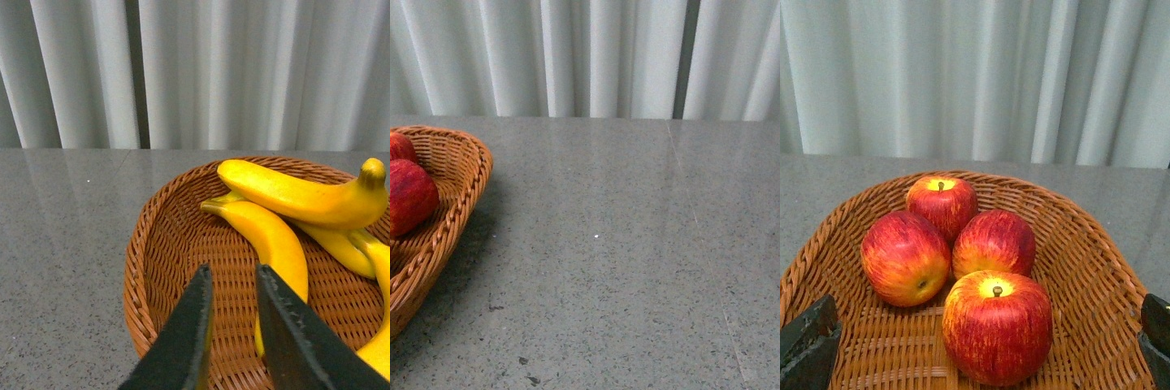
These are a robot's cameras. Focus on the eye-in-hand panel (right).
- How much distance separates the camera from the oval basket at (1096,273)? Round it.
- 28 cm
- What lateral offset separates the oval basket at (1096,273) from the gripper's fingertips? Round it.
- right: 10 cm
